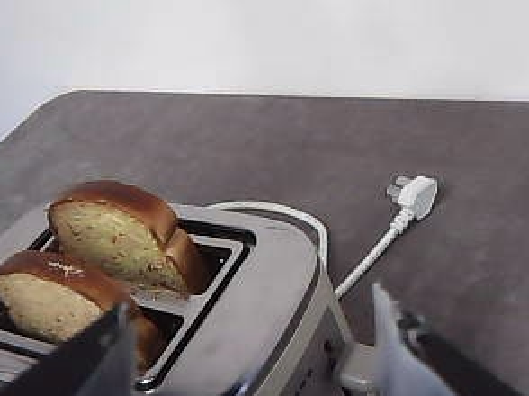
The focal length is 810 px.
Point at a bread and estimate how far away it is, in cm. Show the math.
Position in the image: (114, 225)
Edge pixels: (56, 198), (206, 270)
Apparent size = sqrt((206 - 56)^2 + (270 - 198)^2) = 166 px
Actual size: about 10.7 cm
Distance = focal length * actual size / apparent size = 810 * 10.7 / 166 = 52.2 cm
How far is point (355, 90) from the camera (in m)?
0.910
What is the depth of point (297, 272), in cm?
45.0
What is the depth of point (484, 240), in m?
0.669
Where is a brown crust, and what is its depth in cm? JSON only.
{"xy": [58, 269], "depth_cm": 45.3}
